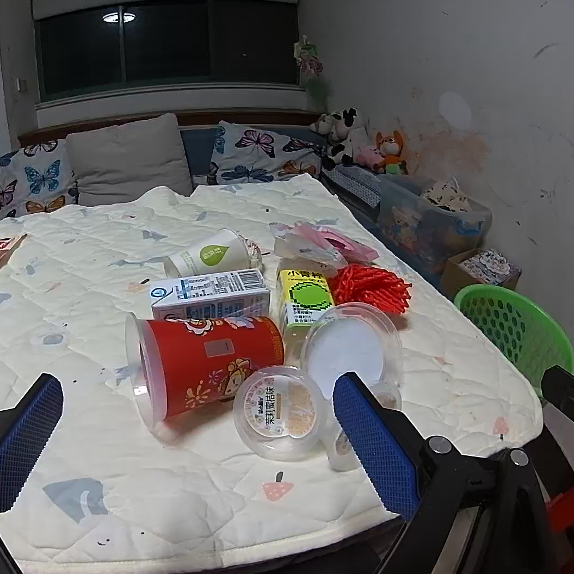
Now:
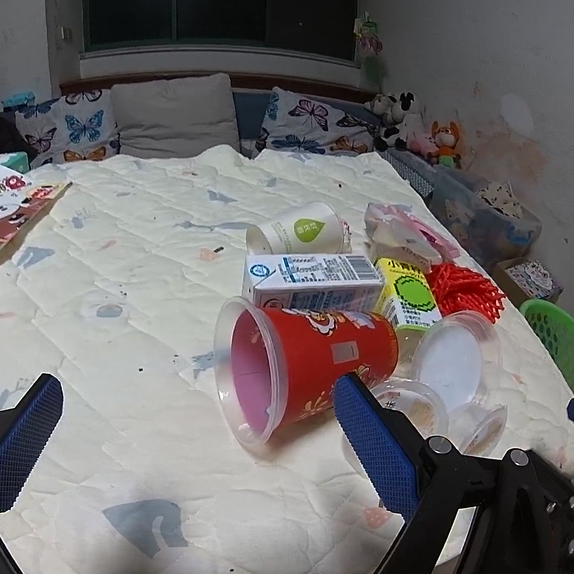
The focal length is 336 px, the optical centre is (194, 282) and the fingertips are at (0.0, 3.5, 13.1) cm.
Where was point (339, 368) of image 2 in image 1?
[213, 361]
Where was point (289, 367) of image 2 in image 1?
[163, 363]
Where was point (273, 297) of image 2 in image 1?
[170, 312]
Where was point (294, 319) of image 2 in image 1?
[173, 326]
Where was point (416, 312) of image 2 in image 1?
[308, 312]
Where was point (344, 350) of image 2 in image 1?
[217, 346]
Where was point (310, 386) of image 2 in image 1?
[187, 377]
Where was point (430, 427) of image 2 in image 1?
[310, 406]
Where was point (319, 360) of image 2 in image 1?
[192, 356]
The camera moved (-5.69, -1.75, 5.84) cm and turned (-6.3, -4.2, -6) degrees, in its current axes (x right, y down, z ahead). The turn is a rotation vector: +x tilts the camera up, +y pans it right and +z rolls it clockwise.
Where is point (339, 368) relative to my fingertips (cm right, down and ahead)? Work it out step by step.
Match in image 1: (213, 361)
Lens distortion: too large to triangulate
Estimated depth ~ 17.4 cm
Right of the camera ~ 8.2 cm
Down from the camera ~ 4.9 cm
From the fingertips = (right, down, depth) - fingertips = (8.2, 4.9, 17.4) - (0.0, 3.5, 13.1) = (8.2, 1.4, 4.3) cm
Between the fingers? no
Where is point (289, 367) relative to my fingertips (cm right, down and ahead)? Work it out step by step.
Match in image 1: (163, 363)
Lens distortion: small
With the camera's turn undone = (163, 363) rotated by (6.3, 4.2, 6) degrees = (182, 322)
Shift in x = 182 - 289 = -107 px
Pixels from centre = 182 - 194 = -12 px
Depth = (focal length * move right - pixels from centre * move ahead) / shift = (336 * (-5.69) - (-12) * 5.84) / (-107) = (-1911.84 - (-70.08)) / (-107) = -1841.76 / (-107) = 17.2 cm
Right of the camera ~ 5.1 cm
Down from the camera ~ 4.6 cm
From the fingertips = (right, down, depth) - fingertips = (5.1, 4.6, 17.2) - (0.0, 3.5, 13.1) = (5.1, 1.1, 4.1) cm
Between the fingers? no
